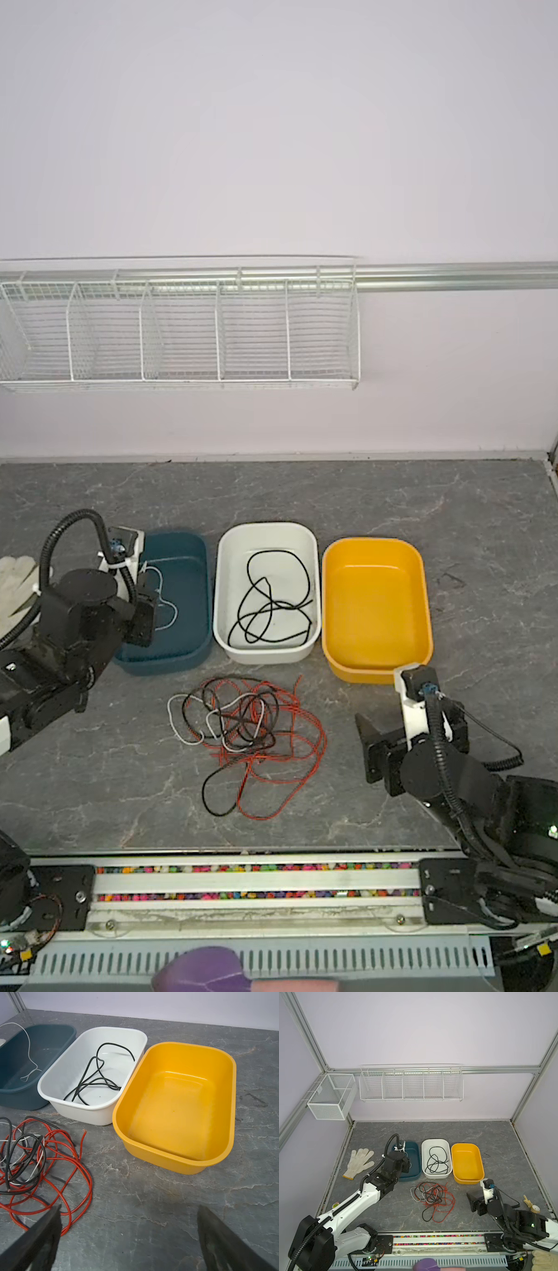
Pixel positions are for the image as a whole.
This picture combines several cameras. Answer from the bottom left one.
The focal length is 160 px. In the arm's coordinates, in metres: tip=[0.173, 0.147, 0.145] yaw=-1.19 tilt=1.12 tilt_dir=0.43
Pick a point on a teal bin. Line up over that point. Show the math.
Teal bin: at (12, 1098)
Spot straight below the gripper: (137, 1235)
Offset right in the picture ≈ -0.230 m
Offset up in the picture ≈ 0.204 m
Picture right, in the arm's axes = (cos(yaw), sin(yaw)) = (cos(-1.19), sin(-1.19)) = (0.372, -0.928)
Picture up, in the arm's axes = (-sin(yaw), cos(yaw)) = (0.928, 0.372)
Move = offset right · picture right + offset up · picture up = -0.230 · (0.372, -0.928) + 0.204 · (0.928, 0.372) = (0.104, 0.289) m
New position = tip + move = (0.173, 0.147) + (0.104, 0.289) = (0.277, 0.436) m
Length of the move = √(0.104² + 0.289²) = 0.307 m
Lined up before the move (within 0.02 m)? 0.307 ≥ 0.02, so no
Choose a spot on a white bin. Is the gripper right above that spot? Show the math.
White bin: at (86, 1115)
Spot straight below the gripper: (137, 1235)
Offset right in the picture ≈ -0.078 m
Offset up in the picture ≈ 0.160 m
Picture right, in the arm's axes = (cos(yaw), sin(yaw)) = (cos(-1.19), sin(-1.19)) = (0.372, -0.928)
Picture up, in the arm's axes = (-sin(yaw), cos(yaw)) = (0.928, 0.372)
Move = offset right · picture right + offset up · picture up = -0.078 · (0.372, -0.928) + 0.160 · (0.928, 0.372) = (0.119, 0.132) m
New position = tip + move = (0.173, 0.147) + (0.119, 0.132) = (0.292, 0.279) m
Length of the move = √(0.119² + 0.132²) = 0.178 m
Lined up (within 0.02 m)? 0.178 ≥ 0.02, so no
